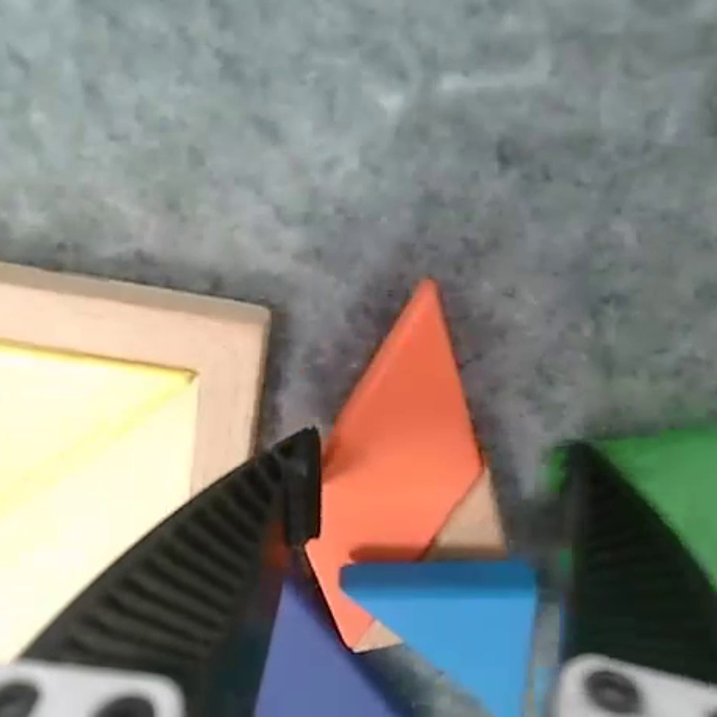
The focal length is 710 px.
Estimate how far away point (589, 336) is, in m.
0.12
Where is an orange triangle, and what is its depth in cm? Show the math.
Location: (406, 436)
Edges: (333, 428), (460, 505)
Apparent span = sqrt((460 - 333)^2 + (505 - 428)^2) = 149 px
Actual span: about 2.7 cm
Distance from the camera = focal length * actual span / apparent span = 710 * 2.7 / 149 = 12.9 cm
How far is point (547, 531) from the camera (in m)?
0.14
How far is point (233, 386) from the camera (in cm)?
11.6
